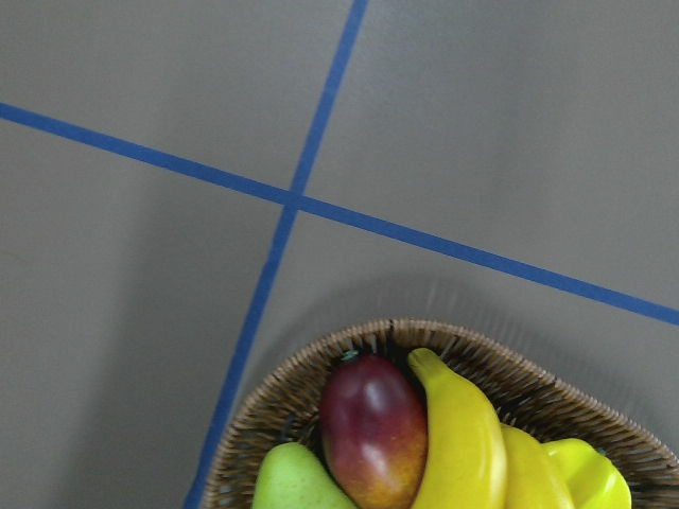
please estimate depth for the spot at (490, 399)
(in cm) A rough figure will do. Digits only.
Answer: 28
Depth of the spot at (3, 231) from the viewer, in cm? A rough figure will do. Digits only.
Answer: 32
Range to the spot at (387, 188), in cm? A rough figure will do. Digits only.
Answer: 32
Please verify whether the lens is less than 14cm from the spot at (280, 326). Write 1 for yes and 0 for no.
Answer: 0
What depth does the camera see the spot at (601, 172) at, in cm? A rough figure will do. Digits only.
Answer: 33
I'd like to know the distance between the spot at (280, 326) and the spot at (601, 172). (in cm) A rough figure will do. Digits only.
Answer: 24
